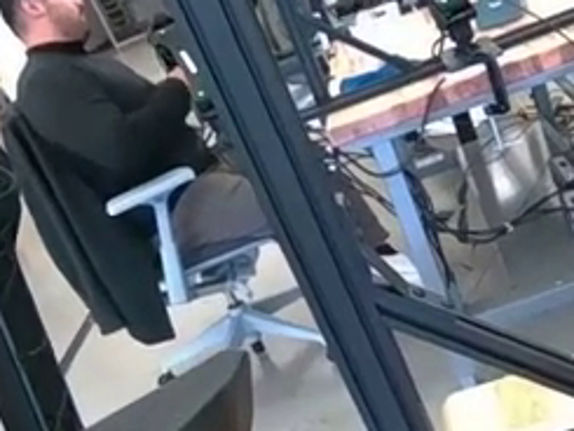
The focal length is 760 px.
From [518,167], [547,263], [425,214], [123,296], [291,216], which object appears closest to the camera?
[291,216]

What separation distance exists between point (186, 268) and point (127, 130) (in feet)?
1.411

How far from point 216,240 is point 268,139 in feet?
6.110

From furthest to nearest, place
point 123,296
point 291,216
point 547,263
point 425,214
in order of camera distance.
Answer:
1. point 123,296
2. point 547,263
3. point 425,214
4. point 291,216

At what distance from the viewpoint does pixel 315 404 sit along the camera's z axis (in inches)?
89.38

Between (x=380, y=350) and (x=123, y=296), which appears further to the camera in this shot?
(x=123, y=296)

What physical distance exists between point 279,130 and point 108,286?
1900 mm

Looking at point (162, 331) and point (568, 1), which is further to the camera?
point (162, 331)

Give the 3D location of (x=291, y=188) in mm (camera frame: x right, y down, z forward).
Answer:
(4, -15, 447)

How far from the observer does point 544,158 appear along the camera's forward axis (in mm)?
2532

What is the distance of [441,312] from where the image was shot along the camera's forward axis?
0.478 meters

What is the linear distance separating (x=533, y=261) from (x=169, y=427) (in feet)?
6.788

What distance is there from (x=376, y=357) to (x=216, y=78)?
19.9cm

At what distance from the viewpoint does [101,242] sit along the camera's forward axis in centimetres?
222.7

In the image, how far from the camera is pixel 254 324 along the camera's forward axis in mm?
2551

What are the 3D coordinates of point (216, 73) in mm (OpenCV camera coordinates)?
(-37, -77, 432)

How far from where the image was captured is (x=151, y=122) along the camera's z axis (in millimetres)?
2200

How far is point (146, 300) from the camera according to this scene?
2.292 meters

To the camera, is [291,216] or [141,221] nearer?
[291,216]

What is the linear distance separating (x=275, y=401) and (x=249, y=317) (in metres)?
0.310

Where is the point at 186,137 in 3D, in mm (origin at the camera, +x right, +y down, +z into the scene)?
(-277, -220, 2246)

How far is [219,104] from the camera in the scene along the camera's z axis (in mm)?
435

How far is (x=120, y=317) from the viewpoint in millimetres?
2293
